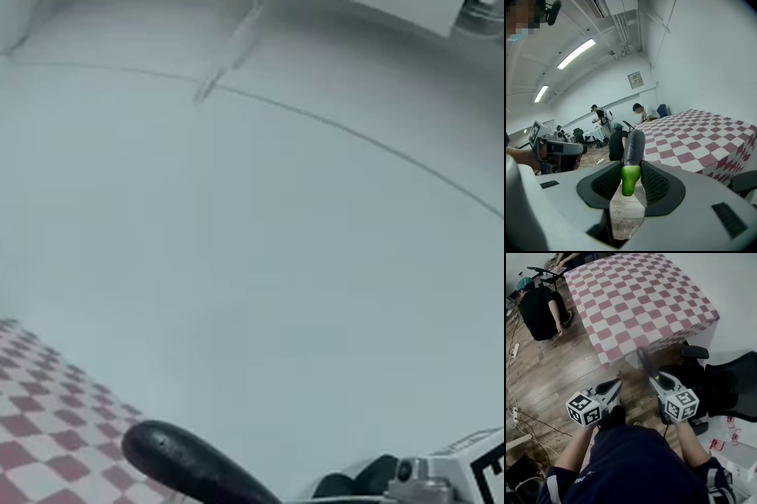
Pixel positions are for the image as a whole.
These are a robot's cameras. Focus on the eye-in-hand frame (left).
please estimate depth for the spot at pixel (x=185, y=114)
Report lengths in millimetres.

It's 1457 mm away.

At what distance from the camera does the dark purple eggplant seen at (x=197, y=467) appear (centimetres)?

Its depth is about 18 cm.

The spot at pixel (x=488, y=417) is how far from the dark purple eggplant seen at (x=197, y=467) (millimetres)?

Around 1221 mm.

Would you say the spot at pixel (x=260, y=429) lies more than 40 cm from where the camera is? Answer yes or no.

yes

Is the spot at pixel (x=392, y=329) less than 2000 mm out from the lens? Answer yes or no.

yes

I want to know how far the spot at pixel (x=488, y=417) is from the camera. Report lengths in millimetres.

The camera is 902 mm from the spot at pixel (x=488, y=417).

